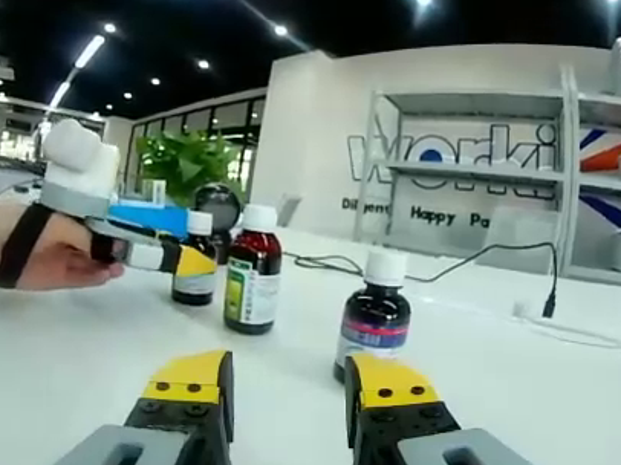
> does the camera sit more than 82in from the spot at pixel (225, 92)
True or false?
true
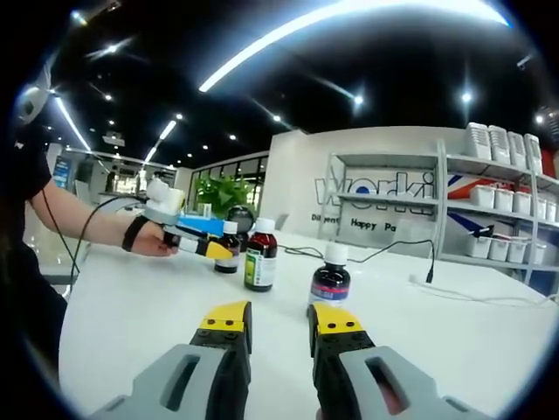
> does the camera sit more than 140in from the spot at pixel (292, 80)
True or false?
false
